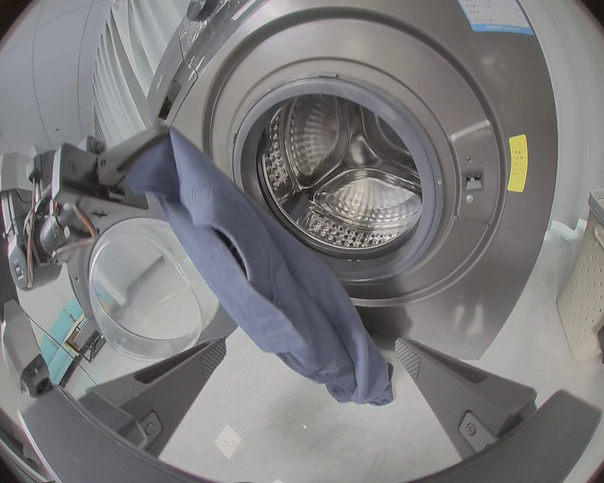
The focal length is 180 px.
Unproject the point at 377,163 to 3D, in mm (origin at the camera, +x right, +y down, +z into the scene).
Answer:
(197, -204, 435)

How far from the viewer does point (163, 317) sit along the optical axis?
34.2cm

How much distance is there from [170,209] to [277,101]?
0.547ft

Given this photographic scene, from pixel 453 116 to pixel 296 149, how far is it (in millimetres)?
480

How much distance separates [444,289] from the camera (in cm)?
22.3

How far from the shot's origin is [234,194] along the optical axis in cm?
12.7

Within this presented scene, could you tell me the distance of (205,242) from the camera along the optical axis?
131 mm

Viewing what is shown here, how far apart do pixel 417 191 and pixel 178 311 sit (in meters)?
0.672

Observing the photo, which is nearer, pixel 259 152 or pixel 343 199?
pixel 259 152

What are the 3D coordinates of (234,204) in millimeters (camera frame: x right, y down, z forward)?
(-48, -27, 126)

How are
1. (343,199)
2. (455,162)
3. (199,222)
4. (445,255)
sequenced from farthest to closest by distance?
(343,199)
(445,255)
(455,162)
(199,222)

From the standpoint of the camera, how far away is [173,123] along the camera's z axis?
0.279 metres

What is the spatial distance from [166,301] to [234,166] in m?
0.321

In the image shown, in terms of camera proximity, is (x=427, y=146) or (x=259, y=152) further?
(x=259, y=152)

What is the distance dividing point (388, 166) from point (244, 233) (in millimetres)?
441

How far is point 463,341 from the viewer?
26.3 centimetres

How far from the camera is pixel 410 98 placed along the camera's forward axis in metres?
0.124

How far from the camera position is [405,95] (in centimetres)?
12.5

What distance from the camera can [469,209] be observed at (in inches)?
5.92

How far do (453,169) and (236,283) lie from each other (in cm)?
22.7

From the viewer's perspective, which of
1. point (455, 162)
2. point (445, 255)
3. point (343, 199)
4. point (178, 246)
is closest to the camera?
point (455, 162)

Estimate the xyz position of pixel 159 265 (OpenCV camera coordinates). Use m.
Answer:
(-0.285, 0.046, 0.308)

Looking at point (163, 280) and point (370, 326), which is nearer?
point (163, 280)
